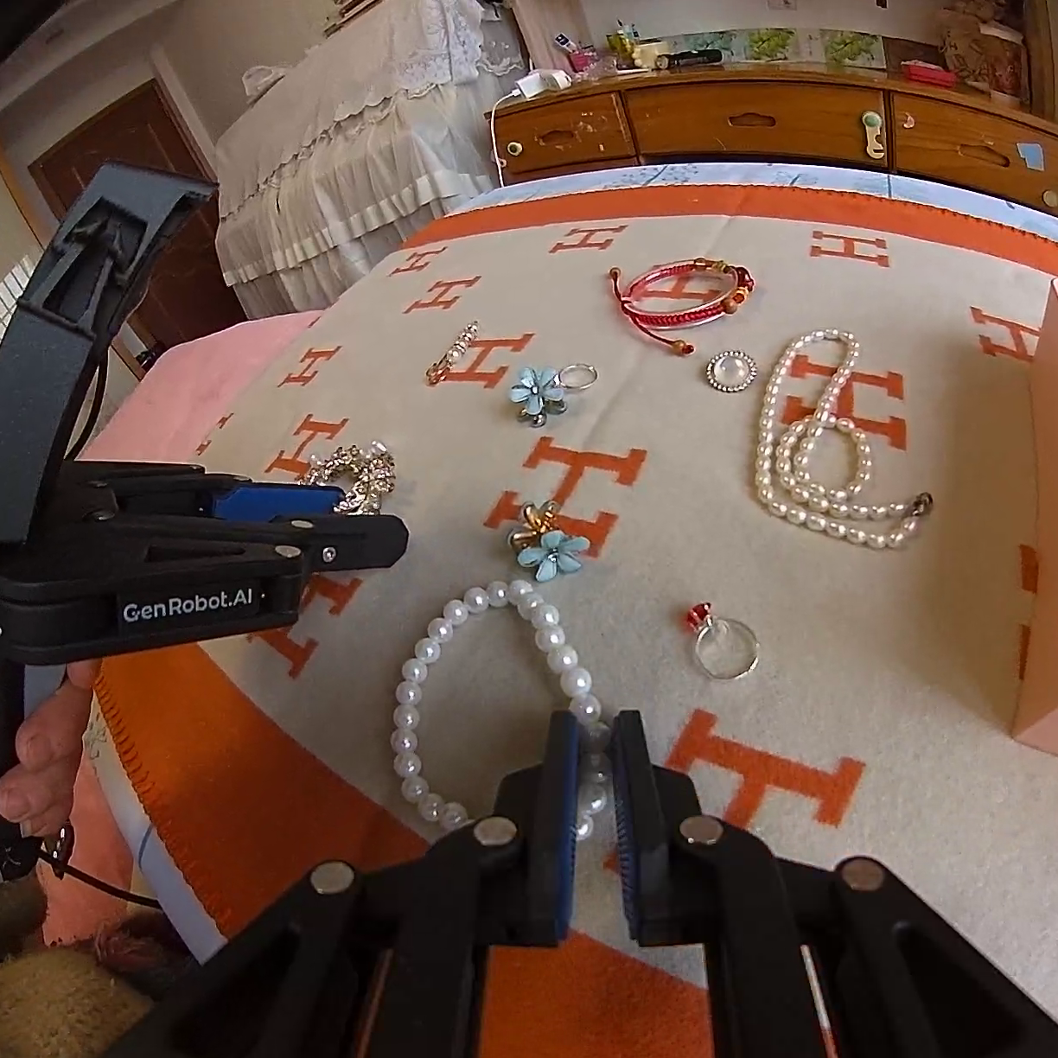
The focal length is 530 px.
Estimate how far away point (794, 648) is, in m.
0.130
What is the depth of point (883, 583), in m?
0.131
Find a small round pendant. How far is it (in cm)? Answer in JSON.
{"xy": [732, 370], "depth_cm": 19.1}
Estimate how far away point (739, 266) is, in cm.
23.8
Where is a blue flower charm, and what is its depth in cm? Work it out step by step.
Location: (555, 553)
Opposite edges: (520, 565), (588, 543)
Apparent size = √((588 − 520)² + (565 − 543)²) = 71 px
True size ≈ 2.2 cm
Depth = focal length × true size / apparent size = 530 × 2.2 / 71 = 16.4 cm
